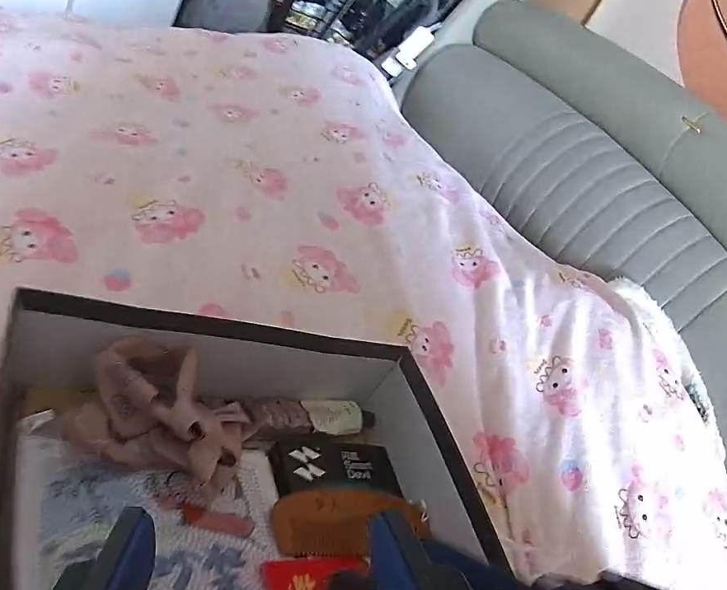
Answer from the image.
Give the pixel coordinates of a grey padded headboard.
630,182

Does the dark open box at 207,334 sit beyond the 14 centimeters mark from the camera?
Yes.

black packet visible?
Yes.

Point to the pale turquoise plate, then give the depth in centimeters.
I'd need a view that shows the pale turquoise plate, and this one doesn't.

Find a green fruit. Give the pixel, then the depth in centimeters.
I'd need a view that shows the green fruit, and this one doesn't.

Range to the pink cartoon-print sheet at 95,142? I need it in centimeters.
About 57.7 centimeters.

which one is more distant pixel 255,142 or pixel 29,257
Pixel 255,142.

